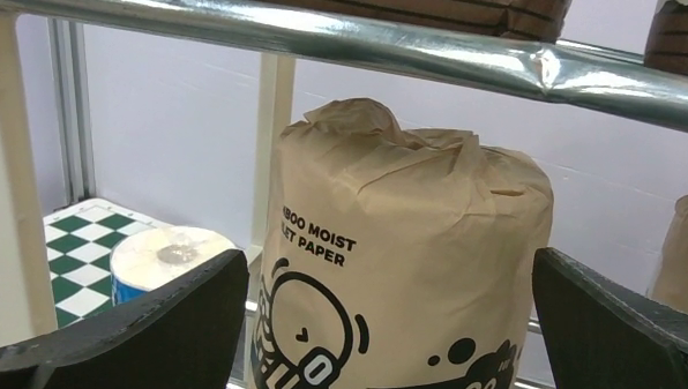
When you look at this photo, can you tell me which of the two, the spot at pixel (x=335, y=178) or the spot at pixel (x=588, y=314), is positioned farther away from the camera that took it?

spot at pixel (x=335, y=178)

When you look at this photo, can you tell me which of the two, the spot at pixel (x=82, y=263) or the spot at pixel (x=600, y=361), is positioned farther away from the camera that took it?

spot at pixel (x=82, y=263)

When you look at this photo, can you tell me which of the two, the spot at pixel (x=625, y=341) or the spot at pixel (x=462, y=383), is positioned farther away from the camera that took it?

spot at pixel (x=462, y=383)

Compute the norm of the vector from the spot at pixel (x=583, y=178) to the spot at pixel (x=625, y=341). [inches] Number only.

15.8

For this image, determine the depth of the spot at pixel (x=583, y=178). [inches] Number only.

17.5

what is distance between the spot at pixel (x=462, y=383) and the spot at pixel (x=600, y=361)
[inches] Number only.

2.8

Now find how far the spot at pixel (x=588, y=314) is from the spot at pixel (x=335, y=178). [inches] Number only.

3.1

